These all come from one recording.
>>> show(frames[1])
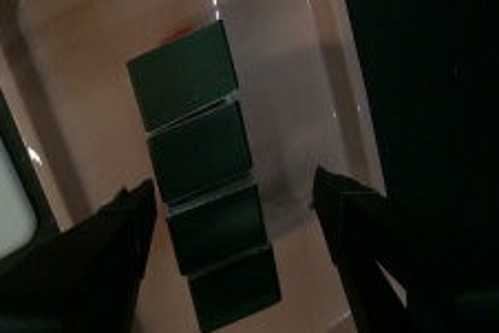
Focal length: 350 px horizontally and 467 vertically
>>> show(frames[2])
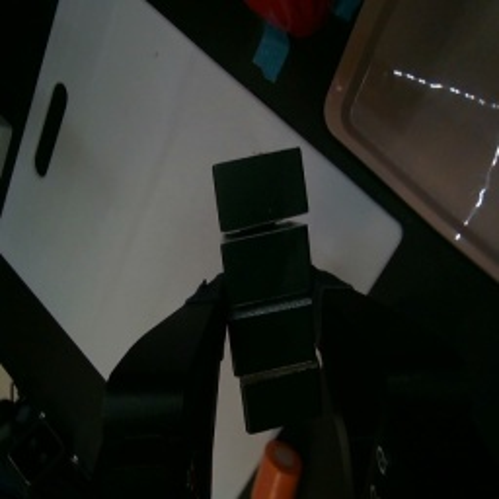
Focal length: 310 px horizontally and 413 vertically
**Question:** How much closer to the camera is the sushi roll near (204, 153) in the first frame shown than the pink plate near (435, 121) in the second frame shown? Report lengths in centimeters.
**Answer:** 9.3

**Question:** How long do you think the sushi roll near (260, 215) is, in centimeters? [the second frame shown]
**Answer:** 3.4

